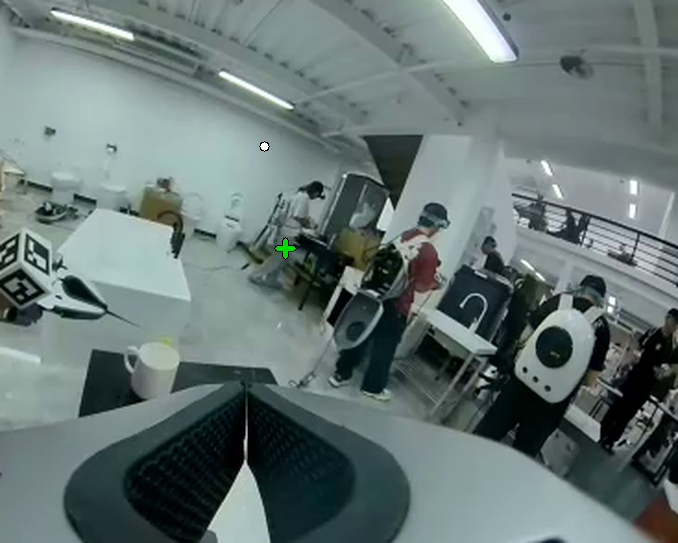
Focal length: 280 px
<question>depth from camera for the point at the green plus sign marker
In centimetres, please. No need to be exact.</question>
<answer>347 cm</answer>
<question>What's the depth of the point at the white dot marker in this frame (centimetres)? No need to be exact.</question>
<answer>443 cm</answer>
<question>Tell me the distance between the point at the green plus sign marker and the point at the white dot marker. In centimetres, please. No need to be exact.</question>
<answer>218 cm</answer>
